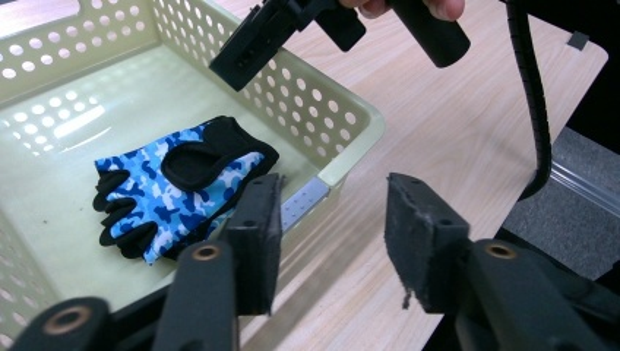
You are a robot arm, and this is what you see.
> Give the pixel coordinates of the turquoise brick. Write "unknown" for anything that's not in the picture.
unknown
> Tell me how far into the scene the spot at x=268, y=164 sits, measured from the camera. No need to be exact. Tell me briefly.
The camera is separated from the spot at x=268, y=164 by 24cm.
